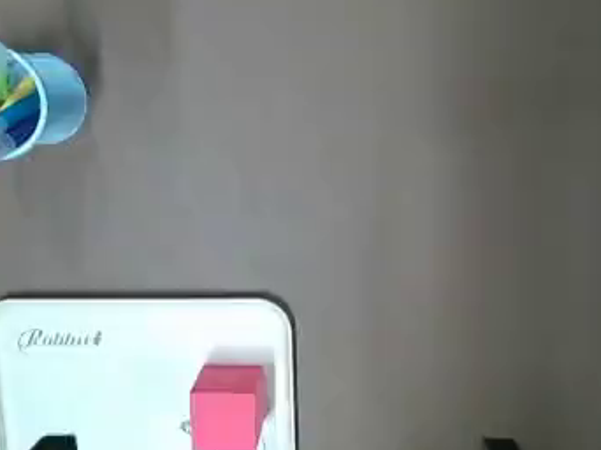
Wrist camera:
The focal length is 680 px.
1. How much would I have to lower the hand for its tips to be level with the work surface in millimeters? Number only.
486
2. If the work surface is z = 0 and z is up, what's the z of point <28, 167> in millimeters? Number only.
0
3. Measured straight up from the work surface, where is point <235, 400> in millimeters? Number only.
62
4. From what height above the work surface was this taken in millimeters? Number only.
627
